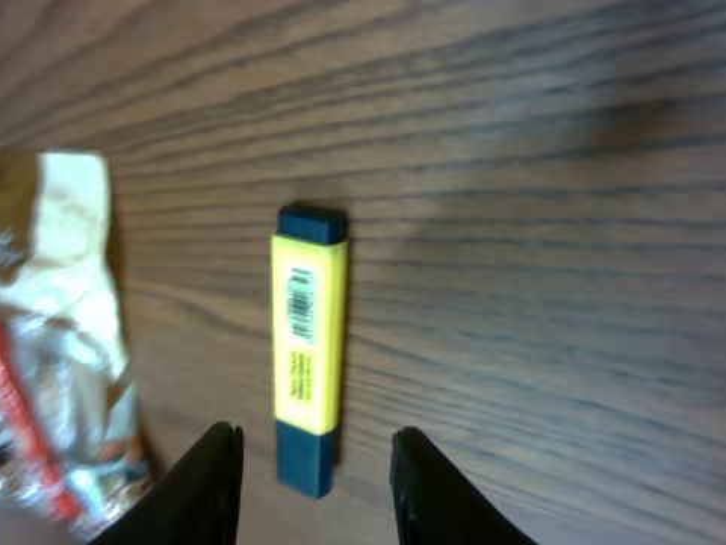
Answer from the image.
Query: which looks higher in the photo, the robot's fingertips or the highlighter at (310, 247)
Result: the highlighter at (310, 247)
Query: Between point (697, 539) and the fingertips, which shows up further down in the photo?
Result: point (697, 539)
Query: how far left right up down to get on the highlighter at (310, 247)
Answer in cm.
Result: left by 0.4 and up by 1.3
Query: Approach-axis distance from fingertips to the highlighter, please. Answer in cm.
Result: 7.2
